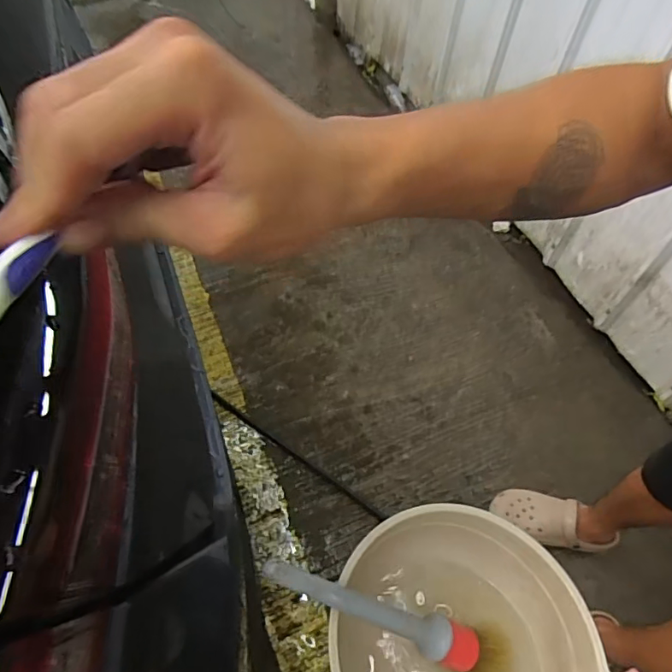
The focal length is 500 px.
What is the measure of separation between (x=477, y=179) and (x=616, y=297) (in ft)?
4.360

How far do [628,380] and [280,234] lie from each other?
1445 millimetres

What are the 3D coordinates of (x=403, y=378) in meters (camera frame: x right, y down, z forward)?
(0.172, 0.108, 1.260)

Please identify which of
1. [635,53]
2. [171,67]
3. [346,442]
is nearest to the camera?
[171,67]

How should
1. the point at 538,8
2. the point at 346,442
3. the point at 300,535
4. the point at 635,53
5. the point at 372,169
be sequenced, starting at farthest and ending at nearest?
1. the point at 538,8
2. the point at 635,53
3. the point at 346,442
4. the point at 300,535
5. the point at 372,169

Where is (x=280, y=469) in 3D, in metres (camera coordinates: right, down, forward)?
(-0.124, 0.299, 1.106)

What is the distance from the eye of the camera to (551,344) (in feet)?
4.503

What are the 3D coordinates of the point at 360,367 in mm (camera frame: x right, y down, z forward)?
(63, 81, 1275)

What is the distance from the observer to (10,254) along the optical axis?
0.162 m

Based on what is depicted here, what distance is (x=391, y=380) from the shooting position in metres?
1.253

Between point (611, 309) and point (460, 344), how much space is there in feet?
1.470

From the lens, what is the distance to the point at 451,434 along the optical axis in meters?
1.183

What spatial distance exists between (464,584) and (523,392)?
38.02 inches

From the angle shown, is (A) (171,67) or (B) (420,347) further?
(B) (420,347)

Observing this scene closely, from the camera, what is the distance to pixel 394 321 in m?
1.389

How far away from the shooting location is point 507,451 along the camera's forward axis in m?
1.166

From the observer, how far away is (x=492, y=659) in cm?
34.2

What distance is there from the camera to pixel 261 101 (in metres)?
0.181

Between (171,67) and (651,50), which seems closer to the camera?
(171,67)

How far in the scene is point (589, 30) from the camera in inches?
52.76

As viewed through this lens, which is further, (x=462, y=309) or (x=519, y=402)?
(x=462, y=309)

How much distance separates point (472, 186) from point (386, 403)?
0.989 m

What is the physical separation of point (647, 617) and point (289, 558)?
722 millimetres
